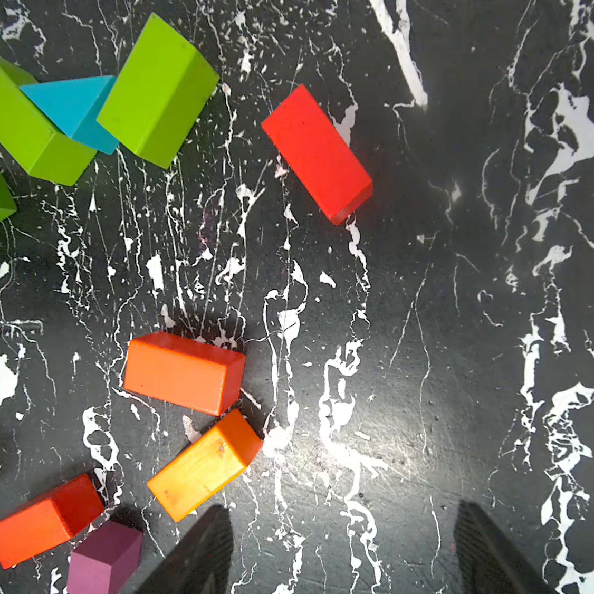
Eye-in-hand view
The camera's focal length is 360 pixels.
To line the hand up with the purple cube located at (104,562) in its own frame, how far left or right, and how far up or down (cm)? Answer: 15.7 to the left, 14.2 down
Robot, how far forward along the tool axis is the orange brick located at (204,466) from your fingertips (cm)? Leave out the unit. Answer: 8.7
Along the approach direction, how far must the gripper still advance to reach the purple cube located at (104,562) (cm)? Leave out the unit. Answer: 7.4
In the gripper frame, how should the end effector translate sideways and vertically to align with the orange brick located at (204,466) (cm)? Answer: 8.6 to the left, 7.7 down
